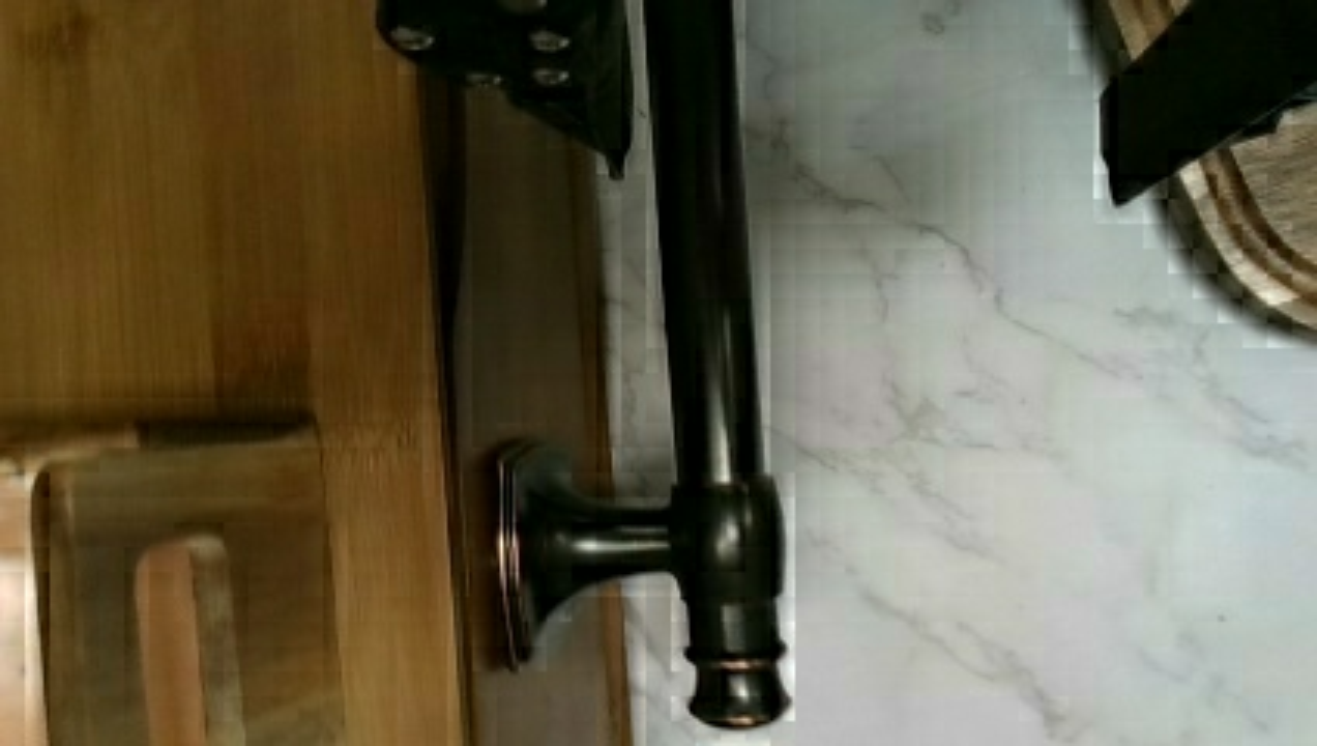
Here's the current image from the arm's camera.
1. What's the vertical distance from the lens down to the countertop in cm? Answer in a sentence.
It's 30.3 cm up.
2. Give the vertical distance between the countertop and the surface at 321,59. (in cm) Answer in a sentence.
Its height is 12.8 cm.
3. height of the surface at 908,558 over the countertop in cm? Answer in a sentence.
Its height is 0.0 cm.
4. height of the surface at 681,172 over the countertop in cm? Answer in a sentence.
Its height is 8.3 cm.
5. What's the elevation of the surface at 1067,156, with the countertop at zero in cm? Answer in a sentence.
It's 0.0 cm up.
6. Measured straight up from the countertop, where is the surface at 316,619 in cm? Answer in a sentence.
Its height is 13.5 cm.
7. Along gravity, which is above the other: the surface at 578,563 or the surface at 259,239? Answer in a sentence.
The surface at 259,239 is higher.
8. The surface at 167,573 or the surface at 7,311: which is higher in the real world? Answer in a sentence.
The surface at 167,573 is higher.
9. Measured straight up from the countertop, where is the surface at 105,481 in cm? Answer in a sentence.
It's 18.2 cm up.
